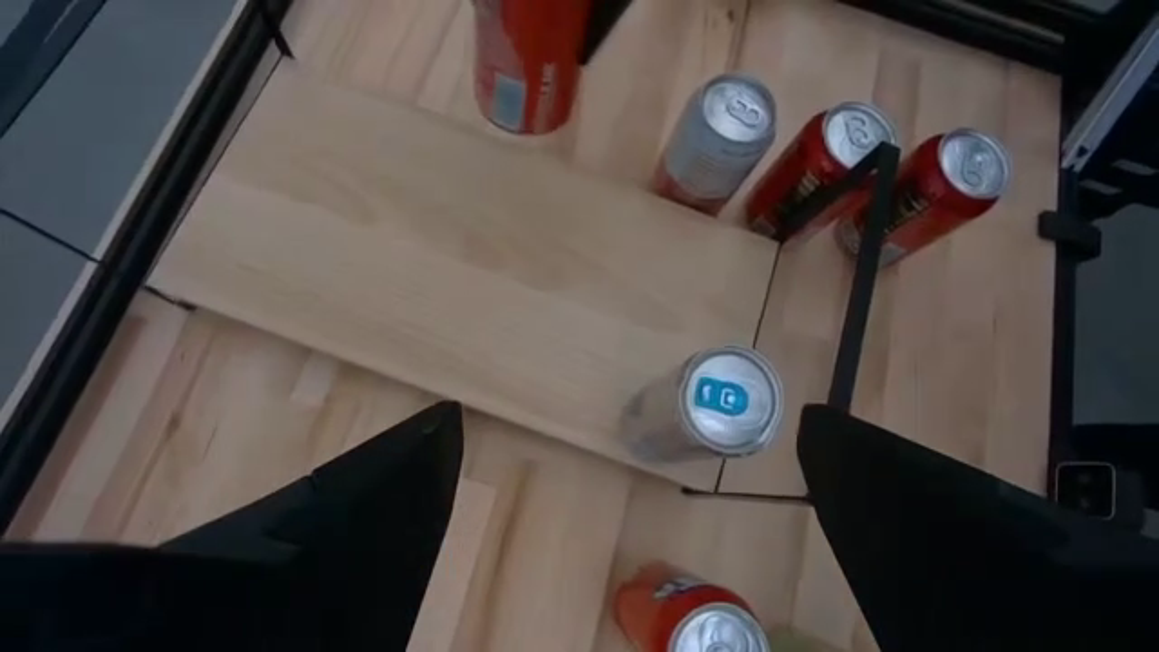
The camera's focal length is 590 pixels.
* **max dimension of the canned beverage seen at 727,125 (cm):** 10
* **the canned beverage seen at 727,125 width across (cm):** 6
